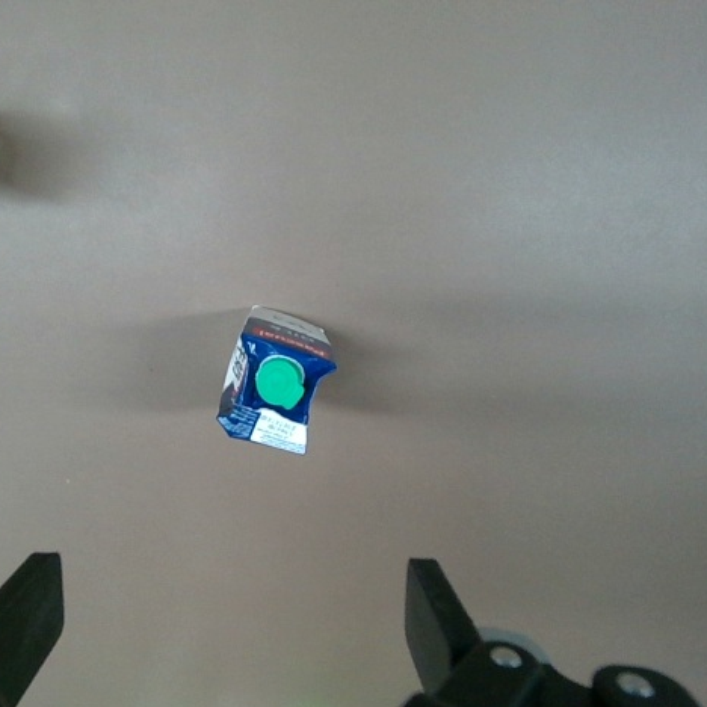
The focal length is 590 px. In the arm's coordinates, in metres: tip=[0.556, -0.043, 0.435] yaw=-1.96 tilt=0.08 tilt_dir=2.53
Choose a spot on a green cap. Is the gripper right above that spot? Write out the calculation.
Green cap: at (278, 381)
Where the gripper would land: (263, 400)
Gap right in the picture ~ 0.011 m
Gap up in the picture ~ 0.013 m
Picture right, in the arm's axes = (cos(yaw), sin(yaw)) = (cos(-1.96), sin(-1.96)) = (-0.379, -0.925)
Picture up, in the arm's axes = (-sin(yaw), cos(yaw)) = (0.925, -0.379)
Move = gap right * picture right + gap up * picture up = 0.011 * (-0.379, -0.925) + 0.013 * (0.925, -0.379) = (0.008, -0.015) m
New position = tip + move = (0.556, -0.043) + (0.008, -0.015) = (0.564, -0.058) m
Length of the move = sqrt(0.008**2 + (-0.015)**2) = 0.017 m
Lined up (within 0.02 m)? 0.017 < 0.02, so yes
